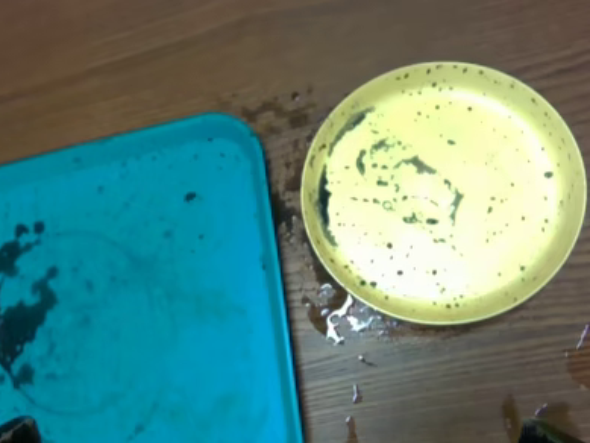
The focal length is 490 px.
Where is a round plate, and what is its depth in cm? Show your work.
Pixel: (445, 191)
Edges: (302, 194), (586, 194)
Span in pixels = 586 - 302 = 284 px
Physical span: about 18.3 cm
Distance from the camera = focal length * physical span / span in pixels = 490 * 18.3 / 284 = 31.6 cm
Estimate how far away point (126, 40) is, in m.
0.45
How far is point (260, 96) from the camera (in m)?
0.41
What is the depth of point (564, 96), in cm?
34.7
